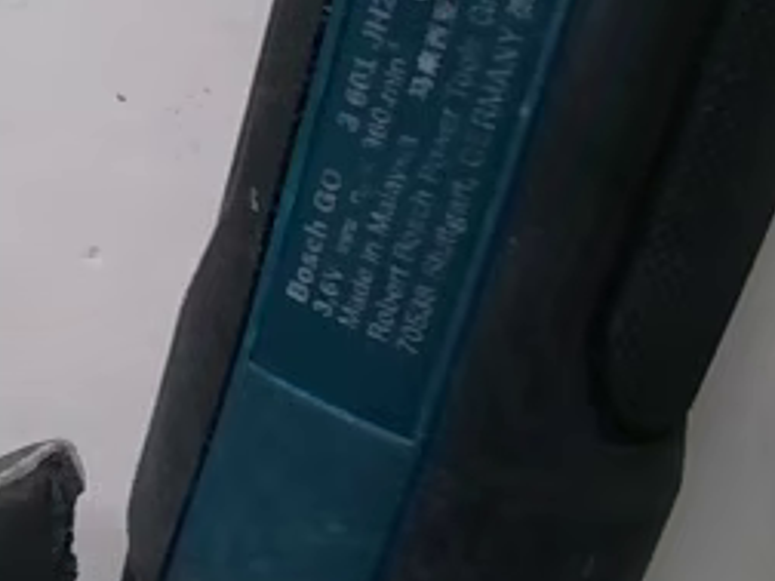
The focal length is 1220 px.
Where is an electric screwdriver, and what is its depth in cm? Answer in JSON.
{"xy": [518, 142], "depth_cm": 7.0}
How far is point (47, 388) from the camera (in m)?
0.115
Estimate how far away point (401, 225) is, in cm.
7.3
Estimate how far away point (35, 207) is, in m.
0.110
